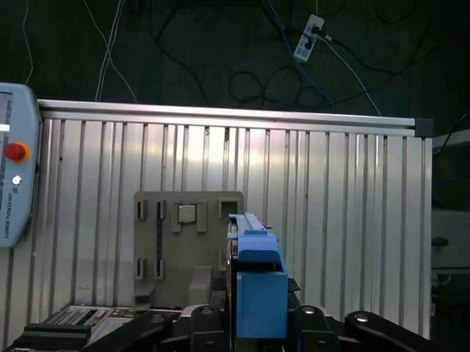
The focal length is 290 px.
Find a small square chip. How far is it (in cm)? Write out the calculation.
Position in the image: (188, 213)
Opposite edges: (186, 204), (186, 223)
Span in the image = 223 - 204 = 19 px
Actual span ~ 3.4 cm
Distance from the camera = focal length * actual span / span in the image = 290 * 3.4 / 19 = 51.9 cm
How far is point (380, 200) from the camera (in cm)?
58.0
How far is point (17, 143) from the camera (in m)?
0.515
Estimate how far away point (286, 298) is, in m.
0.119
